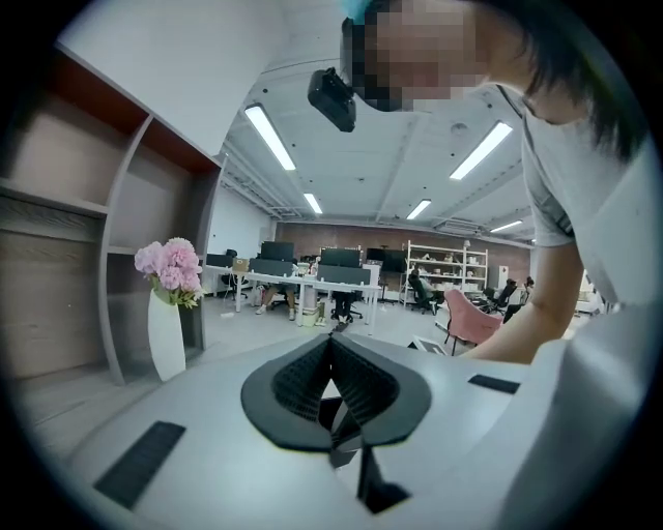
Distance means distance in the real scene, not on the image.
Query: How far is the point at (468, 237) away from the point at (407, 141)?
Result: About 15.6 feet.
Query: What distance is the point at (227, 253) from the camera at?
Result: About 12.2 feet.
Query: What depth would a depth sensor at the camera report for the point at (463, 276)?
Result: About 13.5 feet.
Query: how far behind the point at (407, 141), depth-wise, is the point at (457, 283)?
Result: About 8.0 feet.
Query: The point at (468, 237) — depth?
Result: About 14.5 feet.
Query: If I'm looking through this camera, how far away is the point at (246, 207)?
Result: About 13.9 feet.
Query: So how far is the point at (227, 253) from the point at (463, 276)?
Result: About 23.2 feet.
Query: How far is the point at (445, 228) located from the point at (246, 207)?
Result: About 21.1 feet.
